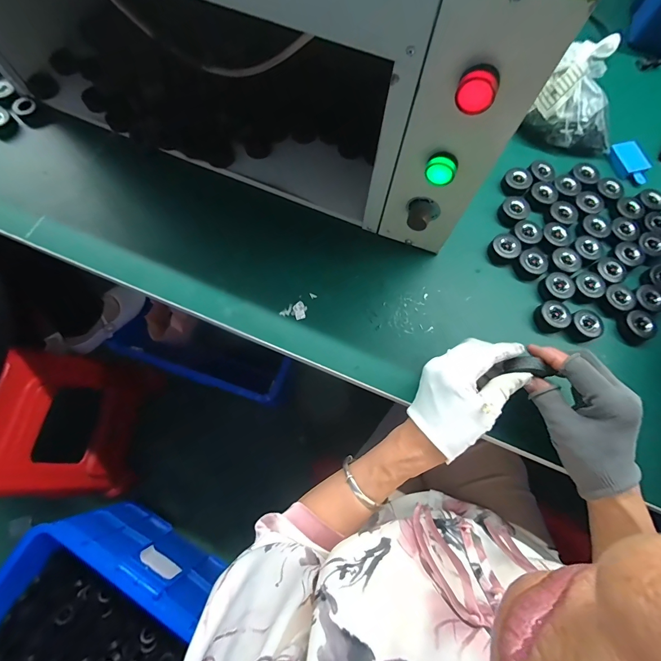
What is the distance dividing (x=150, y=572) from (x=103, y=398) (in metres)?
0.427

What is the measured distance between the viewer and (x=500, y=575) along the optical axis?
0.942 feet

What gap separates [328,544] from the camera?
0.356 meters

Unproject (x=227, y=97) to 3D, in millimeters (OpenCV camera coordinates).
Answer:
(-135, -307, 443)

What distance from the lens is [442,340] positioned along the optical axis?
42.0 centimetres

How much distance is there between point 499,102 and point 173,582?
3.253 feet

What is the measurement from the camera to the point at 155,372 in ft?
3.047

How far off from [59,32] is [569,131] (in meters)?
0.786

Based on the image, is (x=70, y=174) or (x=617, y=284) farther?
(x=70, y=174)

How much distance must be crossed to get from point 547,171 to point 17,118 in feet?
2.574

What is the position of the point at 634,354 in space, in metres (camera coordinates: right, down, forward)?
(0.374, 0.030, 0.418)

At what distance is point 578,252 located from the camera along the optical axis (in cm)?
44.4

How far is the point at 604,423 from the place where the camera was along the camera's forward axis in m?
0.304

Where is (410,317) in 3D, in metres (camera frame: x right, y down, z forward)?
(0.101, -0.017, 0.430)

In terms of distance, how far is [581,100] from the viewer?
468 millimetres

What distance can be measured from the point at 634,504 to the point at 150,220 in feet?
2.042

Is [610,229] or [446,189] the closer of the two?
[446,189]

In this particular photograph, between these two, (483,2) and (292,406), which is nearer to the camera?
(483,2)

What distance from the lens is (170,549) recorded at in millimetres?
866

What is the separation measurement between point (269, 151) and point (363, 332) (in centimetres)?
29.9

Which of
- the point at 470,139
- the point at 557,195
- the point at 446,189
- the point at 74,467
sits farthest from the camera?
the point at 74,467

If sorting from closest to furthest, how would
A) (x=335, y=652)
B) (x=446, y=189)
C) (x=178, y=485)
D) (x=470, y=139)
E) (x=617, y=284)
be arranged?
(x=335, y=652)
(x=470, y=139)
(x=446, y=189)
(x=617, y=284)
(x=178, y=485)

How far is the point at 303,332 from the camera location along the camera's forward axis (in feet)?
1.369
